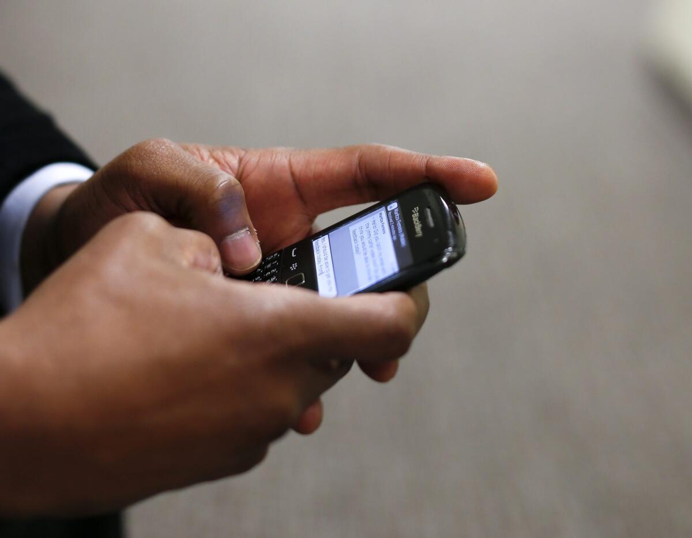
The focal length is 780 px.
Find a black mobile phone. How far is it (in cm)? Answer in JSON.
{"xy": [373, 247], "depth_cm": 27.8}
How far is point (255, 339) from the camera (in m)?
0.223
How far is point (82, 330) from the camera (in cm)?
20.9
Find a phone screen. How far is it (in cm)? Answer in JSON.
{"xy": [362, 252], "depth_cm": 27.8}
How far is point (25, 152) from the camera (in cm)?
34.0
